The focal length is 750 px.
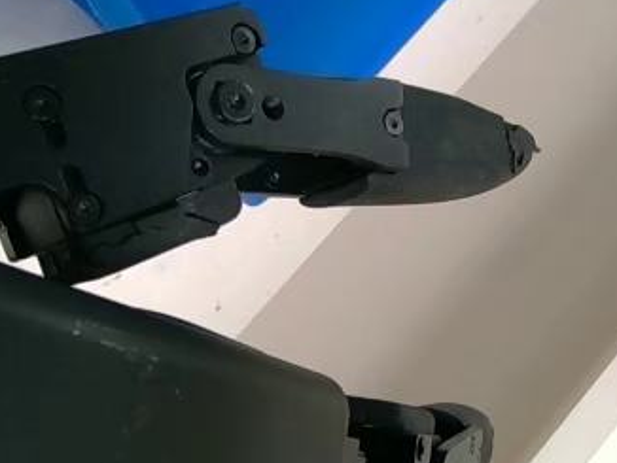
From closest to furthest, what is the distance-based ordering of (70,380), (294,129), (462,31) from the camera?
1. (70,380)
2. (294,129)
3. (462,31)

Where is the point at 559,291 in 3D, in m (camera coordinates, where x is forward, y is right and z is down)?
(0.679, 0.227, 0.054)

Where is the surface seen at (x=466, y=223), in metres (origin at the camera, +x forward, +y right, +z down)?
(0.680, 0.143, -0.007)

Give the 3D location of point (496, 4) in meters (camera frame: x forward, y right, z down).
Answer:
(0.573, 0.147, -0.177)

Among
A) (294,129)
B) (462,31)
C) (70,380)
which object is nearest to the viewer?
(70,380)

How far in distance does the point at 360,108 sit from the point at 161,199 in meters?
0.031

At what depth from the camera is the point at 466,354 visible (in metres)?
0.682

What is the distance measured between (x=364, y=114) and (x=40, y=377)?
0.056 m

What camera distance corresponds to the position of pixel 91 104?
0.259ft

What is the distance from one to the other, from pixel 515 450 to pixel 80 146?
2.172ft

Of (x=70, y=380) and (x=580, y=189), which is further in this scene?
(x=580, y=189)

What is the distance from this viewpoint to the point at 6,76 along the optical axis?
74 millimetres

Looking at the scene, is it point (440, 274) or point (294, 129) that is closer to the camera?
point (294, 129)

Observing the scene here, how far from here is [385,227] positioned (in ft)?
2.219

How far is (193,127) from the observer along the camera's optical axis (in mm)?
87

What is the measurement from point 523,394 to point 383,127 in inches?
24.55

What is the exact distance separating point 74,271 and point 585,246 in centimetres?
65.6

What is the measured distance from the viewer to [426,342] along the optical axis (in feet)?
2.239

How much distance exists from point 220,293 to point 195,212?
1.470 feet

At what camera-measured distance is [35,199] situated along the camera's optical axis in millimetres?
79

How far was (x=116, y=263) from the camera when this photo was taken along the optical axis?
8.4 cm

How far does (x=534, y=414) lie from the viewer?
67.4 centimetres

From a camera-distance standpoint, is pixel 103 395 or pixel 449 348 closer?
pixel 103 395
